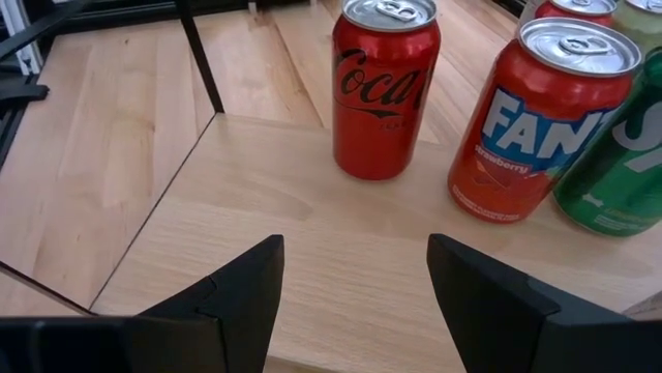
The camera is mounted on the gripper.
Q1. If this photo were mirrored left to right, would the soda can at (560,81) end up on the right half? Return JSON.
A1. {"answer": "no"}

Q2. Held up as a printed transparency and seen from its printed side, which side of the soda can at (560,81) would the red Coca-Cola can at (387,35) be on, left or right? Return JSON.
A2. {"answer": "left"}

